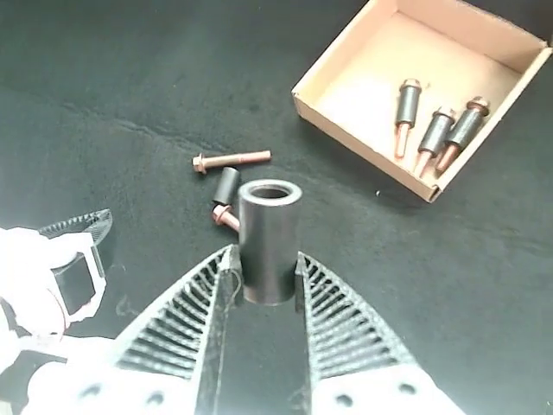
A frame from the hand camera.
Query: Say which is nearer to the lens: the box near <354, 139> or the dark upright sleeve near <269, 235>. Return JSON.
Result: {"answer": "dark upright sleeve"}
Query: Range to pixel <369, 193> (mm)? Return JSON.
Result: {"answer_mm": 359}
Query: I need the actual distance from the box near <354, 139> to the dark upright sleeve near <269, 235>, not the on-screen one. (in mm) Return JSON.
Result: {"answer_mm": 243}
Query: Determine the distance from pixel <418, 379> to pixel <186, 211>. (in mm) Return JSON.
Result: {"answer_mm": 334}
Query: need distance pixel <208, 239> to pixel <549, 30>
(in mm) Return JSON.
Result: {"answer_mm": 379}
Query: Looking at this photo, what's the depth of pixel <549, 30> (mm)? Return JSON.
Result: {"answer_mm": 367}
